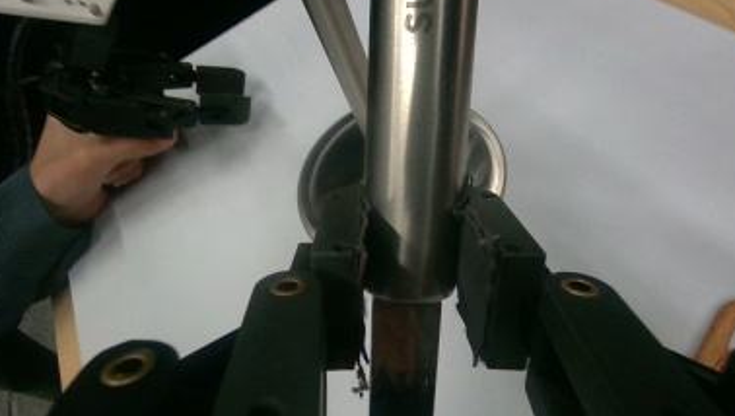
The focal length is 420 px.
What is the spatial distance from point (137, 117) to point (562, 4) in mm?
338

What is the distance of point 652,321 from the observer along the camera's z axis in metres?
0.215

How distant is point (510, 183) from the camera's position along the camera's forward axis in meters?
0.275

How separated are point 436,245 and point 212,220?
0.887 feet

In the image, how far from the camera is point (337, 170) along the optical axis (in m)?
0.317

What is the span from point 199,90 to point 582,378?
14.31 inches

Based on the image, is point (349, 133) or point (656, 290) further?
point (349, 133)

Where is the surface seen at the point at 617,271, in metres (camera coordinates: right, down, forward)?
(0.137, 0.035, 0.232)

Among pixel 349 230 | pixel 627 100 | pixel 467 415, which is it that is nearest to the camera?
pixel 349 230

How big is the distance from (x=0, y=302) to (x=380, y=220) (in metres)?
0.355

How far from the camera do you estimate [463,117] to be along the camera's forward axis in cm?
9.2

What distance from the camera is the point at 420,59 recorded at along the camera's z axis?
87mm

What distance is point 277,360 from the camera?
2.19 inches

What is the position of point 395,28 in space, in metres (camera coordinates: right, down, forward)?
(0.006, -0.037, 0.087)

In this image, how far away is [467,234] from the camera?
0.090 meters

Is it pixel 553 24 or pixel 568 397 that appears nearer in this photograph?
pixel 568 397

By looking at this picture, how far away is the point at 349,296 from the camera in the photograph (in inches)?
3.07

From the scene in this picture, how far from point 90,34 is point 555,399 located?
1.066ft

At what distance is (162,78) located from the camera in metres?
0.340

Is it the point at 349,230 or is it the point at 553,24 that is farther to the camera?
the point at 553,24

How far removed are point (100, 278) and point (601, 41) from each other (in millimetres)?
425

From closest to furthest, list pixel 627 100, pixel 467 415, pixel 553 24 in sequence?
pixel 467 415, pixel 627 100, pixel 553 24

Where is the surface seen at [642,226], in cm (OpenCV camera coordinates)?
(15.6, 1.0, 23.9)
